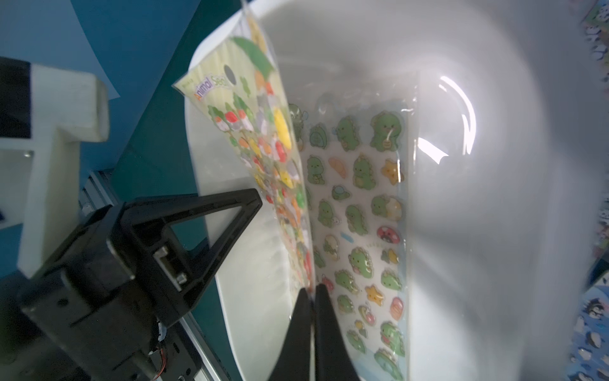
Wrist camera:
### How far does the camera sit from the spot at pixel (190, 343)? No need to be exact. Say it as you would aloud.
Three hundred sixteen millimetres

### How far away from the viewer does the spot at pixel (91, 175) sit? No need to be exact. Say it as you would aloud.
Four hundred thirty-seven millimetres

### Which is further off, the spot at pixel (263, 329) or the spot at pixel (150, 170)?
The spot at pixel (150, 170)

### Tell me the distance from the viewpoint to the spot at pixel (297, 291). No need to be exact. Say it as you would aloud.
One hundred eighty-one millimetres

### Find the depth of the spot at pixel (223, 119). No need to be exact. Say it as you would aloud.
One hundred eighteen millimetres

